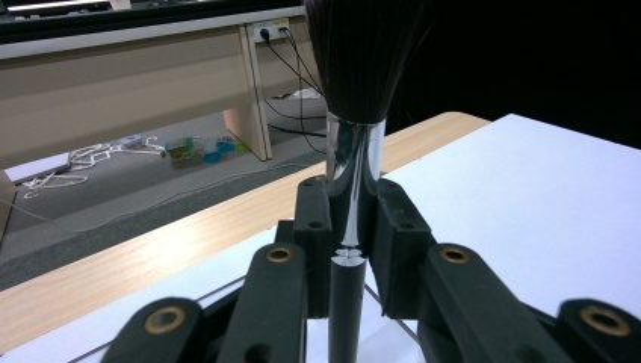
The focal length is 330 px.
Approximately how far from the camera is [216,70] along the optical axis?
1403 millimetres

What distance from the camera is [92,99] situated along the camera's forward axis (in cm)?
122.0

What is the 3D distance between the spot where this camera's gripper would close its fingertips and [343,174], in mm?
27

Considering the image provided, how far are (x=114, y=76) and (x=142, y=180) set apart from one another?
0.65 meters

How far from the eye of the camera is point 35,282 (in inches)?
11.71

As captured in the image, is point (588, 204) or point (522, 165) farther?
point (522, 165)

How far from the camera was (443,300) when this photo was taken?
0.06m

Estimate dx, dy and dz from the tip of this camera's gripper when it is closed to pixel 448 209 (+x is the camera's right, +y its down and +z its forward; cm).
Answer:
(11.2, 1.9, 19.7)

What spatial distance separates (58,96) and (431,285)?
1.49 meters

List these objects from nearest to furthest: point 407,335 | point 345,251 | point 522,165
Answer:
point 345,251 < point 407,335 < point 522,165

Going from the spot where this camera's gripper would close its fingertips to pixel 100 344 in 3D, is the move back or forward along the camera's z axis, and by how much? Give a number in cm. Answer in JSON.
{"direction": "forward", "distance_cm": 10.7}

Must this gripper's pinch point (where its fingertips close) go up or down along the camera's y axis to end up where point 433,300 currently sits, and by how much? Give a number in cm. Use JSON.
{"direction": "down", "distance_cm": 1.8}

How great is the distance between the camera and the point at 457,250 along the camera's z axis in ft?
0.24

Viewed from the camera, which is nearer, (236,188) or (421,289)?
(421,289)

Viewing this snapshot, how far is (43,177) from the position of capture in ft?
5.95

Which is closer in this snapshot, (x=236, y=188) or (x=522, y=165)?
(x=522, y=165)

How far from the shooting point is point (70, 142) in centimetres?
125.3

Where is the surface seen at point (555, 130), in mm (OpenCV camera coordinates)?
(307, -66, 424)

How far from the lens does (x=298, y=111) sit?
7.291 feet

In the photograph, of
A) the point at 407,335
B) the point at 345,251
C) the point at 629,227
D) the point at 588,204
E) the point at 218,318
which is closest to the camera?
the point at 218,318

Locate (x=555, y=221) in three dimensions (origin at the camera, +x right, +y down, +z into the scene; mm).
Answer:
(207, 35, 286)

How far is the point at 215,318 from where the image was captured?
0.06 metres

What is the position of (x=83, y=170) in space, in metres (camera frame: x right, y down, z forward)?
(-1.355, -0.065, 1.863)

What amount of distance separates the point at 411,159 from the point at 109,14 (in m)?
0.78

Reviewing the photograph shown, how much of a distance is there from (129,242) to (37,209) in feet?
5.56

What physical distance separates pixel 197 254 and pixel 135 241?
7.7 centimetres

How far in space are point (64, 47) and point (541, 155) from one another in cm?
138.8
